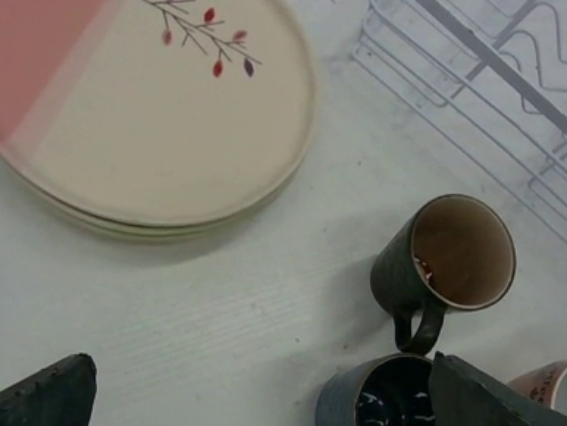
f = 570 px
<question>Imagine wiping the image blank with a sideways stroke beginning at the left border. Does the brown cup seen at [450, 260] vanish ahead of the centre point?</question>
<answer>no</answer>
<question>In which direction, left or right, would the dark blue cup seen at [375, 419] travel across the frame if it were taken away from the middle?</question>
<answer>right</answer>
